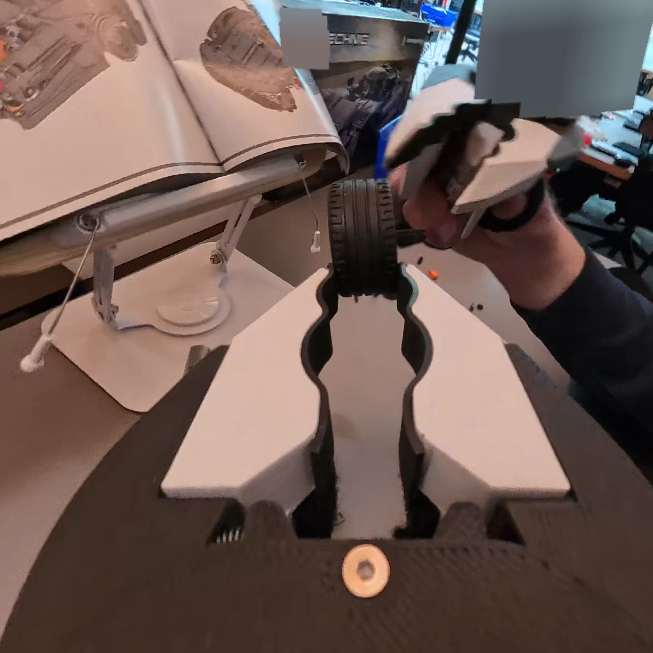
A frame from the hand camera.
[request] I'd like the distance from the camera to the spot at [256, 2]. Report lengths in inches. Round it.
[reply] Roughly 13 inches.
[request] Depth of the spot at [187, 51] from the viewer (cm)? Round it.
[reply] Roughly 28 centimeters.
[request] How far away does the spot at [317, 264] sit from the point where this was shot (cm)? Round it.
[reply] Roughly 54 centimeters.
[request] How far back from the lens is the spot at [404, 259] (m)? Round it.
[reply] Roughly 0.58 meters.
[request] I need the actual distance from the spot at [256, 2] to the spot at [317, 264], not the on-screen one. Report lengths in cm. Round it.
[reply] Roughly 29 centimeters.
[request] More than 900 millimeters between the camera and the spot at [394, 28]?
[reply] No.
